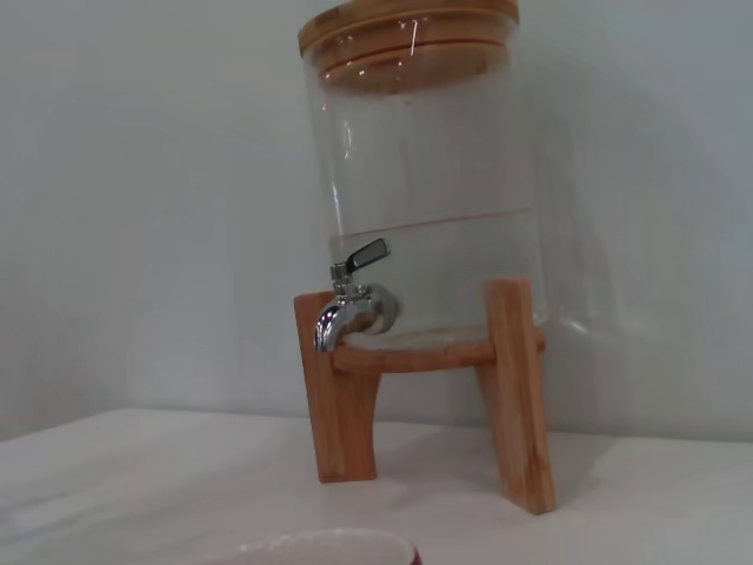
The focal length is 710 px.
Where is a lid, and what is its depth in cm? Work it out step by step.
Pixel: (367, 46)
Edges: (300, 47), (506, 47)
Span in pixels = 506 - 300 = 206 px
True span: about 13.6 cm
Distance from the camera = focal length * true span / span in pixels = 710 * 13.6 / 206 = 46.9 cm
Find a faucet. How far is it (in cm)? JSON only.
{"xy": [367, 308], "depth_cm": 45.2}
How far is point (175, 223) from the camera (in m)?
0.837
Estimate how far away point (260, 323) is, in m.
0.779
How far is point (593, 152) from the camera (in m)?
0.542
